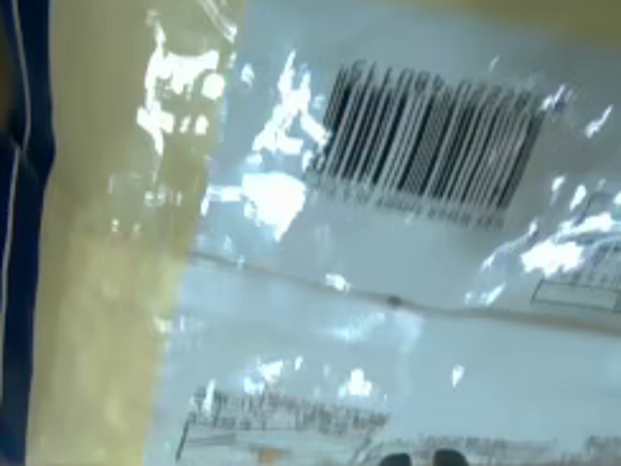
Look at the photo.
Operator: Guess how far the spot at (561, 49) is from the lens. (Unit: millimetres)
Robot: 93 millimetres
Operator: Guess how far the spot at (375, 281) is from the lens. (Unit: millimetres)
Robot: 109 millimetres
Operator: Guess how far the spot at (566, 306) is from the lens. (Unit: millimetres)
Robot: 114 millimetres
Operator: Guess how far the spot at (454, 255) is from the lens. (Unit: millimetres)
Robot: 107 millimetres
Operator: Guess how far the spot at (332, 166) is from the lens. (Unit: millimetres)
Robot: 100 millimetres
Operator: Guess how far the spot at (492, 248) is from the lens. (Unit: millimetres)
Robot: 107 millimetres
